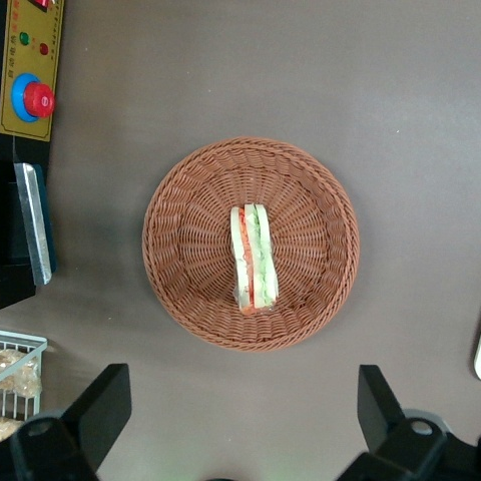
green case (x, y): Not found.
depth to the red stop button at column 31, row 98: 0.47 m.
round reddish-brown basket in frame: Yes.
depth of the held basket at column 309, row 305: Not in frame.
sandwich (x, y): column 254, row 259
